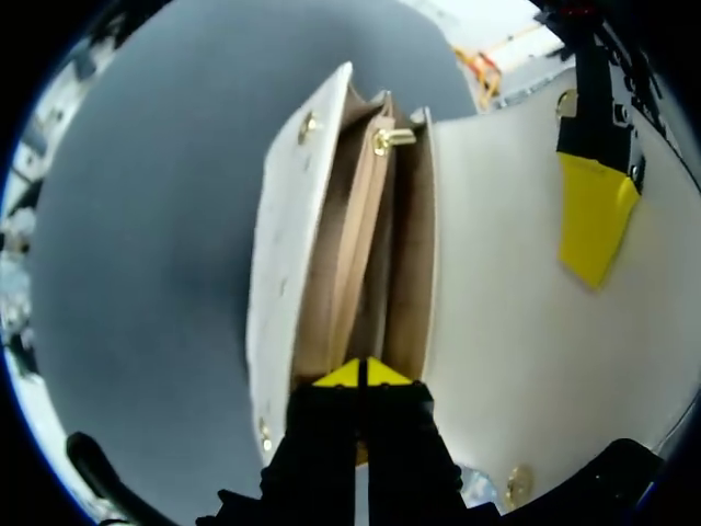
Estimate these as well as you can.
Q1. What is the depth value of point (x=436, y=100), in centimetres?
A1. roughly 30.8 centimetres

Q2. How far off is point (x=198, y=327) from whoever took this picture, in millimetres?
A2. roughly 145 millimetres

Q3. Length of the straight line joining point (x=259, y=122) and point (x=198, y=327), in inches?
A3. roughly 7.4 inches

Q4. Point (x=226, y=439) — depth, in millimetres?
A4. roughly 141 millimetres

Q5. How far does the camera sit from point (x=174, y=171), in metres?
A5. roughly 0.135 metres

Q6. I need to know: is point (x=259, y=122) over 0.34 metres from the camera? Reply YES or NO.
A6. NO

